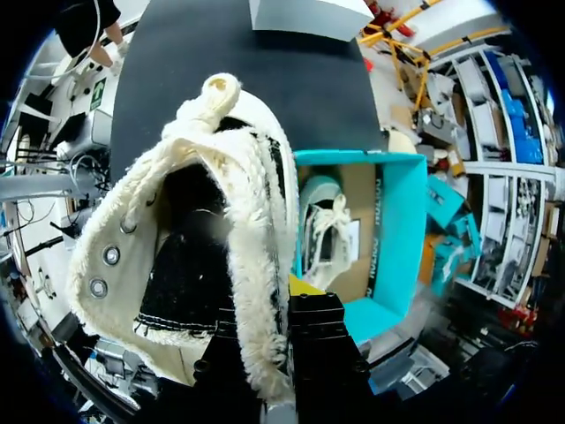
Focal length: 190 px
[request] What is the distance between the camera and pixel [284, 67], in inches? Just the number.
[reply] 13.7
[request] I need the actual distance from pixel [239, 54] to pixel [365, 302], not the on-screen one. Use inches. Just the number.
[reply] 28.4
[request] Pixel [349, 67] vs pixel [414, 313], which is nearer the lens?
[reply] pixel [349, 67]
